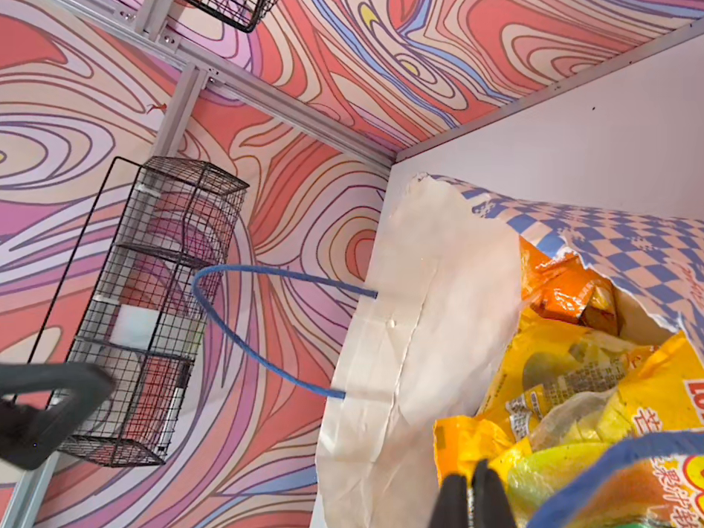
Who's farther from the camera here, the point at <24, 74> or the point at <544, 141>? The point at <24, 74>
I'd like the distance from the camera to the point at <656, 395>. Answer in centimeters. About 20.9 centimetres
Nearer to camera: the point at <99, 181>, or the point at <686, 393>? The point at <686, 393>
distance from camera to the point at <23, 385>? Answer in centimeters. About 22.3 centimetres
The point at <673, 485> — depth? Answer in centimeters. About 20.6 centimetres
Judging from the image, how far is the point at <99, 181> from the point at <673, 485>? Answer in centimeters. About 82.1 centimetres
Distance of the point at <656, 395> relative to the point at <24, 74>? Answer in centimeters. About 87.7 centimetres
